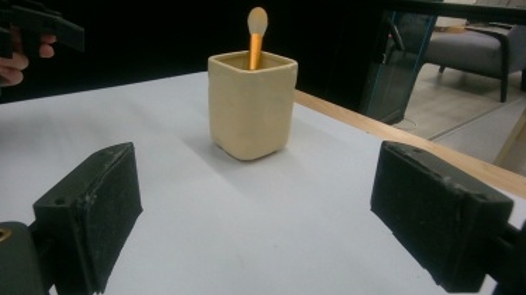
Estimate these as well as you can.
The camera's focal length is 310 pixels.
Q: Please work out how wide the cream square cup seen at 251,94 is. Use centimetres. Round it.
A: Just about 10 cm.
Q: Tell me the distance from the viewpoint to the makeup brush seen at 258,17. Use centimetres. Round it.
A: Maybe 38 cm.
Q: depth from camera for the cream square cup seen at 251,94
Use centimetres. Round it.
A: That's 32 cm.
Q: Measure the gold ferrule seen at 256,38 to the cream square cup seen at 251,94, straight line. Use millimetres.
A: Estimated: 102 mm.
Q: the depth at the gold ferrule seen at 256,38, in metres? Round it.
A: 0.38 m or so.
